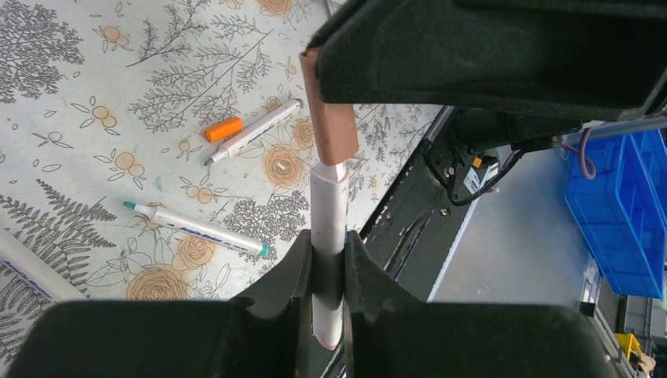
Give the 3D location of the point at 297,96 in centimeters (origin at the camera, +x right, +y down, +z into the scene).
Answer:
(-3.7, -9.4, 33.5)

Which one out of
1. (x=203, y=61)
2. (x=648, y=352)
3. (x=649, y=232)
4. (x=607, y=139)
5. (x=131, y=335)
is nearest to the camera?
(x=131, y=335)

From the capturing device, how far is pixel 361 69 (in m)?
0.078

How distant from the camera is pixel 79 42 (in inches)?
9.19

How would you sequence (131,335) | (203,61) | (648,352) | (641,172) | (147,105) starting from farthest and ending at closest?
(648,352) > (641,172) > (203,61) > (147,105) > (131,335)

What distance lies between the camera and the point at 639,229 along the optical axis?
79.8cm

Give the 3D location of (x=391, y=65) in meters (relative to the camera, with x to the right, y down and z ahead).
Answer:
(0.013, -0.029, 0.079)

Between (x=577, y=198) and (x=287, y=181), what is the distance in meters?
0.610

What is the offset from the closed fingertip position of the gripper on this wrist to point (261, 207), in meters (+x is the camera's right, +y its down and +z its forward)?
(-0.062, -0.006, 0.150)

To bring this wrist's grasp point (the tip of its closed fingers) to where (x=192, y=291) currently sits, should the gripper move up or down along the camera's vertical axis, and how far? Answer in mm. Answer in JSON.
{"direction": "down", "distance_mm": 57}

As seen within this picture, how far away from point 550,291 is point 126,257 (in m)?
0.660

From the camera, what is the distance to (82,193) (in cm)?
22.5

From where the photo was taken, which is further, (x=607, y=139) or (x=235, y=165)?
(x=607, y=139)

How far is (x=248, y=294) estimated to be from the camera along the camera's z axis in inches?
3.16

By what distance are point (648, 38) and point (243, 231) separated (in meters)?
0.267

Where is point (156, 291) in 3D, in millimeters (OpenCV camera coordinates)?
(-129, 73, 244)

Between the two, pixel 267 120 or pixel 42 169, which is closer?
pixel 42 169

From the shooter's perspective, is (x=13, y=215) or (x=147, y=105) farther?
(x=147, y=105)

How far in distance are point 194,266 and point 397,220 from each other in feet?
0.741

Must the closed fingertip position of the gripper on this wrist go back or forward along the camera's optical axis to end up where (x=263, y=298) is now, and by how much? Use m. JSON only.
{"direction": "back", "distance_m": 0.074}

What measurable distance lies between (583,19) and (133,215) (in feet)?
0.873

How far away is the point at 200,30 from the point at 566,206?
72.1cm

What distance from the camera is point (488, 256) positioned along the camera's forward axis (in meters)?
0.496

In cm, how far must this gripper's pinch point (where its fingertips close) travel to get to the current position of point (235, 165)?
16.8

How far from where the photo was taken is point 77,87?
23.0 cm

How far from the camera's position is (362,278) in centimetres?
9.0

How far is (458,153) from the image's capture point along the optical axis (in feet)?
1.498
